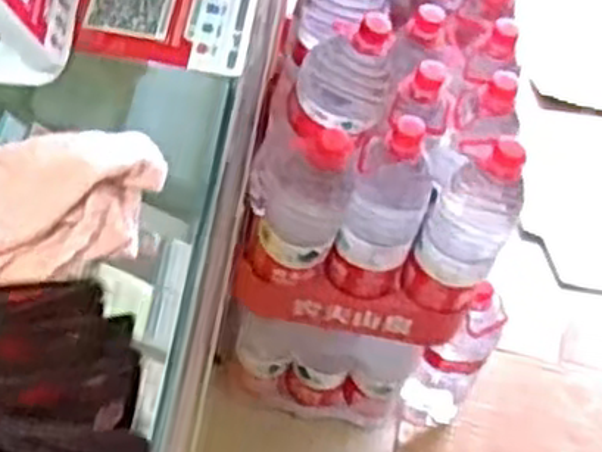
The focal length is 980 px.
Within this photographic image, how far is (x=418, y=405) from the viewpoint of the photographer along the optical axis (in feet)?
5.46

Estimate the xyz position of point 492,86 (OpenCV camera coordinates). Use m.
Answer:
(0.208, -0.156, 1.127)

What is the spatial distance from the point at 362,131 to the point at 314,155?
8.0 centimetres

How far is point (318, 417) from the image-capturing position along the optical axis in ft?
5.21

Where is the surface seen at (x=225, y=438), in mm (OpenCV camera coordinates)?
(-119, 328, 1542)

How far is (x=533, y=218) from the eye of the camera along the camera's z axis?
1.95m

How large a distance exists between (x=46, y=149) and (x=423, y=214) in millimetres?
605

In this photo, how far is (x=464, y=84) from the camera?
115.7cm

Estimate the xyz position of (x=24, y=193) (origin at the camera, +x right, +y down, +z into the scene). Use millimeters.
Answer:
(-181, -21, 624)

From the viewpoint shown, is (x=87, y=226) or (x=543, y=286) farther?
(x=543, y=286)

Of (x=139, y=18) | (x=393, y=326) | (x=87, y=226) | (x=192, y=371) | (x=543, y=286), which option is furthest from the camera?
(x=543, y=286)

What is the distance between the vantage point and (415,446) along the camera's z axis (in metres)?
1.64

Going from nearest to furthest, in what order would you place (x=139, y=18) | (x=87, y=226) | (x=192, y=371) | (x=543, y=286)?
(x=87, y=226) → (x=139, y=18) → (x=192, y=371) → (x=543, y=286)

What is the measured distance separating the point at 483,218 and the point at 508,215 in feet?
0.14

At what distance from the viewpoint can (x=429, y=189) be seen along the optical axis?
1.14 metres

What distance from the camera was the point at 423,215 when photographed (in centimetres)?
116.2

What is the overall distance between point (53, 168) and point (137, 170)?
5.6 centimetres

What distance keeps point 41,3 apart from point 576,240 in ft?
4.72

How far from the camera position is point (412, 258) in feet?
4.06

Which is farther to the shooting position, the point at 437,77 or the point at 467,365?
the point at 467,365

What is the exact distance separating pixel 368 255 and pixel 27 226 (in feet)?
2.04

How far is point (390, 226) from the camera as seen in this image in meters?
1.16
